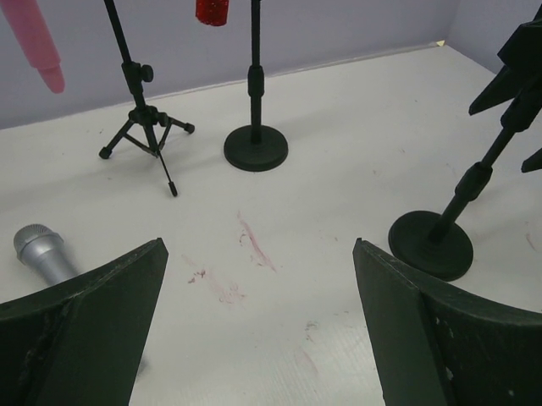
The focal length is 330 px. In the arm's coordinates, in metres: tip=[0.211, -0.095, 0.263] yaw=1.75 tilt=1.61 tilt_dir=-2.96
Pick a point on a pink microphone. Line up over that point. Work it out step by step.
Pink microphone: pixel (23, 13)
Spot straight below the gripper: (259, 390)
Gap right in the picture ~ -0.242 m
Gap up in the picture ~ 0.276 m
Picture right, in the arm's axes = (cos(yaw), sin(yaw)) = (cos(1.75), sin(1.75)) = (-0.178, 0.984)
Picture up, in the arm's axes = (-sin(yaw), cos(yaw)) = (-0.984, -0.178)
Move = gap right * picture right + gap up * picture up = -0.242 * (-0.178, 0.984) + 0.276 * (-0.984, -0.178) = (-0.229, -0.287) m
Goal = tip + move = (0.211, -0.095) + (-0.229, -0.287) = (-0.018, -0.382) m
Length of the move = sqrt((-0.229)**2 + (-0.287)**2) = 0.367 m
Lined up before the move (within 0.02 m)? 0.367 >= 0.02, so no
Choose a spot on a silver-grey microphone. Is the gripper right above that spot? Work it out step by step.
Silver-grey microphone: pixel (40, 249)
Spot straight below the gripper: (259, 390)
Gap right in the picture ~ -0.263 m
Gap up in the picture ~ 0.136 m
Picture right, in the arm's axes = (cos(yaw), sin(yaw)) = (cos(1.75), sin(1.75)) = (-0.178, 0.984)
Picture up, in the arm's axes = (-sin(yaw), cos(yaw)) = (-0.984, -0.178)
Move = gap right * picture right + gap up * picture up = -0.263 * (-0.178, 0.984) + 0.136 * (-0.984, -0.178) = (-0.087, -0.283) m
Goal = tip + move = (0.211, -0.095) + (-0.087, -0.283) = (0.124, -0.378) m
Length of the move = sqrt((-0.087)**2 + (-0.283)**2) = 0.296 m
Lined up (within 0.02 m)? 0.296 >= 0.02, so no
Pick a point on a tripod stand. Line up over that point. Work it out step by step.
Tripod stand: pixel (146, 114)
Spot straight below the gripper: (259, 390)
Gap right in the picture ~ -0.173 m
Gap up in the picture ~ 0.331 m
Picture right, in the arm's axes = (cos(yaw), sin(yaw)) = (cos(1.75), sin(1.75)) = (-0.178, 0.984)
Picture up, in the arm's axes = (-sin(yaw), cos(yaw)) = (-0.984, -0.178)
Move = gap right * picture right + gap up * picture up = -0.173 * (-0.178, 0.984) + 0.331 * (-0.984, -0.178) = (-0.295, -0.229) m
Goal = tip + move = (0.211, -0.095) + (-0.295, -0.229) = (-0.084, -0.324) m
Length of the move = sqrt((-0.295)**2 + (-0.229)**2) = 0.373 m
Lined up before the move (within 0.02 m)? 0.373 >= 0.02, so no
